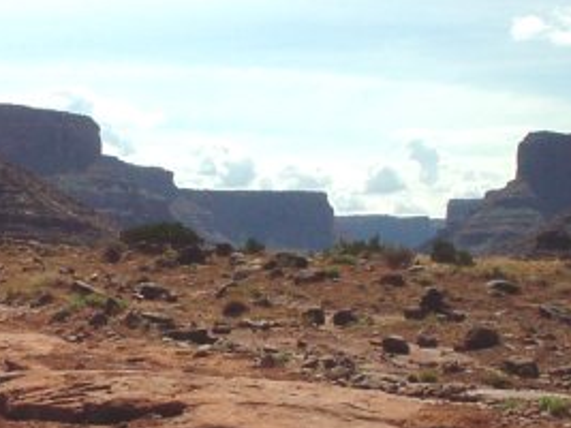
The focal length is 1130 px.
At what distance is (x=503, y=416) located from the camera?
35.7 feet

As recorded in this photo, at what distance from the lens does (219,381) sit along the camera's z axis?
11.6 metres

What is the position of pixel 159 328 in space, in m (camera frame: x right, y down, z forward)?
(-1.82, 1.66, 16.30)

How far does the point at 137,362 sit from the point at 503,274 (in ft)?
49.6

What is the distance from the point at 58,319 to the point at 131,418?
7.71 metres

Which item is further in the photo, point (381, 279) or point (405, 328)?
point (381, 279)

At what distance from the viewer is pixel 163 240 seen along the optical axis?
124 feet

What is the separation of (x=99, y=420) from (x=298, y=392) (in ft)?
6.52

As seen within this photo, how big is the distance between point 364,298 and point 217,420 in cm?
1098

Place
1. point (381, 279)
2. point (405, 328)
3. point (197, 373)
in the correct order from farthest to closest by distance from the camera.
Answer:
point (381, 279) > point (405, 328) > point (197, 373)

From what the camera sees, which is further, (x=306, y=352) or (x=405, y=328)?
(x=405, y=328)

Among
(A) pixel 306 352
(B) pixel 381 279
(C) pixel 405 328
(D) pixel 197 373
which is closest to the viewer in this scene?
(D) pixel 197 373

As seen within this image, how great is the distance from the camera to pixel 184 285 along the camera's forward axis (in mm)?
23495

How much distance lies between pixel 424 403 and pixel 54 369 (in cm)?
407

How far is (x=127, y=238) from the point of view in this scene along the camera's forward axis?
39.7 meters

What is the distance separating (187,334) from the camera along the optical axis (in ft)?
51.2

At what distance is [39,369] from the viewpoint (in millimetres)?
12258

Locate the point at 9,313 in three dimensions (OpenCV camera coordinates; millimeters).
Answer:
(-4791, 1738, 19296)

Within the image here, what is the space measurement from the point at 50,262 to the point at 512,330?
18.7 meters

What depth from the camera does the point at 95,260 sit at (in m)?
32.3

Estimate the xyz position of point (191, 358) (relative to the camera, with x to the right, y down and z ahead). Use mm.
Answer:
(-1126, 1733, 13528)

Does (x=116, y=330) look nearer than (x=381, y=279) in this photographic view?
Yes

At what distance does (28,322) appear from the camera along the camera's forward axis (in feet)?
59.1
